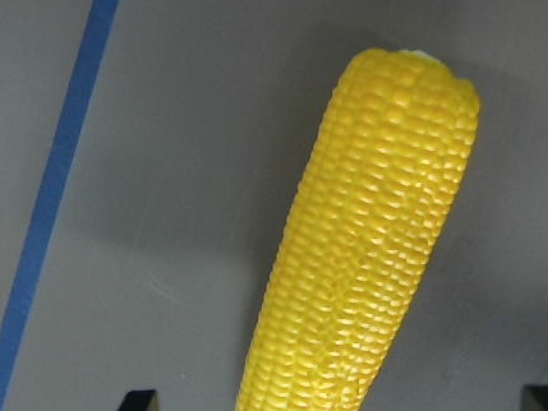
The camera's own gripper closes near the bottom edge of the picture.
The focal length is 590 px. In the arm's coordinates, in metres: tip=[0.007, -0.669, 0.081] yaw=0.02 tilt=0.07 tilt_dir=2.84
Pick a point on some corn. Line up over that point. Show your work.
Corn: pixel (380, 181)
Spot straight below the gripper: (333, 357)
Error right in the picture: about 0.015 m
Error up in the picture: about 0.058 m
Picture right, in the arm's axes = (cos(yaw), sin(yaw)) = (cos(0.02), sin(0.02)) = (1.000, 0.020)
Picture up, in the arm's axes = (-sin(yaw), cos(yaw)) = (-0.020, 1.000)
Move = error right * picture right + error up * picture up = 0.015 * (1.000, 0.020) + 0.058 * (-0.020, 1.000) = (0.014, 0.058) m
Goal = tip + move = (0.007, -0.669) + (0.014, 0.058) = (0.021, -0.611) m
Length of the move = sqrt(0.014^2 + 0.058^2) = 0.060 m
Lined up already (within 0.02 m)? 0.060 >= 0.02, so no
